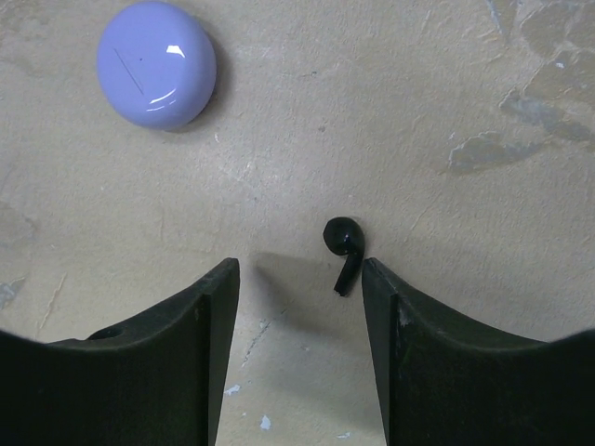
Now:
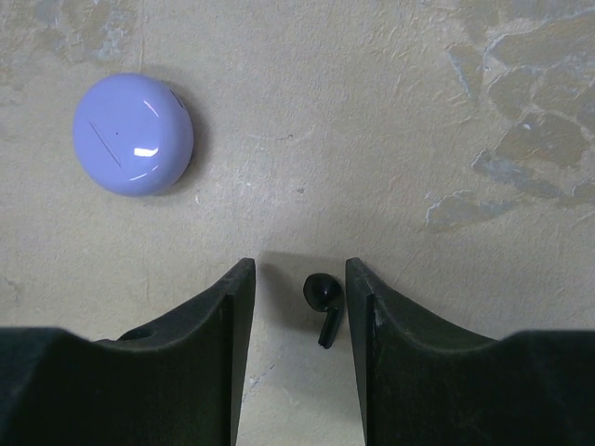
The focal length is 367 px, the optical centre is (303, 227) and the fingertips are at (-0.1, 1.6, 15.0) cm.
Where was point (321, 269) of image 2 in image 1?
[339, 212]
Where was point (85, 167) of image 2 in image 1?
[107, 96]
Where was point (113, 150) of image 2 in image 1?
[136, 76]
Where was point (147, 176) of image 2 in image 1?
[166, 108]
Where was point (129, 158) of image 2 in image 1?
[151, 87]
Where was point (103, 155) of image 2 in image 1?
[125, 84]
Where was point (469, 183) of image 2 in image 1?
[496, 124]
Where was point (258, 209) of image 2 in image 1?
[278, 148]
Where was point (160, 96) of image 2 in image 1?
[186, 24]
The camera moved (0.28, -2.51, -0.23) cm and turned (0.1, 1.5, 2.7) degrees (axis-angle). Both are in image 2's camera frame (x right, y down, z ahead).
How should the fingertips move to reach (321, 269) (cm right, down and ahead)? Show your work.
Match in image 1: (339, 212)
Lens distortion: small
Corrected for the turn = (339, 212) rotated by (-0.1, -1.5, -2.7) degrees = (329, 211)
Disparity in y = 211 - 269 = -58 px
Pixels from centre = 211 - 227 = -16 px
Depth = (focal length * move down - pixels from centre * move ahead) / disparity = (367 * (-2.51) - (-16) * (-0.23)) / (-58) = (-921.17 - 3.68) / (-58) = -924.85 / (-58) = 15.9 cm
Right of the camera = (x - centre x) * depth / focal length = (321 - 303) * 15.9 / 367 = 0.8 cm
Down from the camera = (y - centre y) * depth / focal length = (269 - 227) * 15.9 / 367 = 1.8 cm
Offset = (right, down, depth) - fingertips = (0.8, 1.8, 15.9) - (-0.1, 1.6, 15.0) = (0.9, 0.2, 0.9) cm
Between the fingers? yes
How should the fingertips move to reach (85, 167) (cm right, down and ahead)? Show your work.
Match in image 1: (107, 96)
Lens distortion: small
Corrected for the turn = (107, 96) rotated by (-0.1, -1.5, -2.7) degrees = (89, 105)
Disparity in y = 105 - 167 = -62 px
Pixels from centre = 105 - 227 = -122 px
Depth = (focal length * move down - pixels from centre * move ahead) / disparity = (367 * (-2.51) - (-122) * (-0.23)) / (-62) = (-921.17 - 28.06) / (-62) = -949.23 / (-62) = 15.3 cm
Right of the camera = (x - centre x) * depth / focal length = (85 - 303) * 15.3 / 367 = -9.1 cm
Down from the camera = (y - centre y) * depth / focal length = (167 - 227) * 15.3 / 367 = -2.5 cm
Offset = (right, down, depth) - fingertips = (-9.1, -2.5, 15.3) - (-0.1, 1.6, 15.0) = (-9.0, -4.1, 0.3) cm
Between the fingers? no
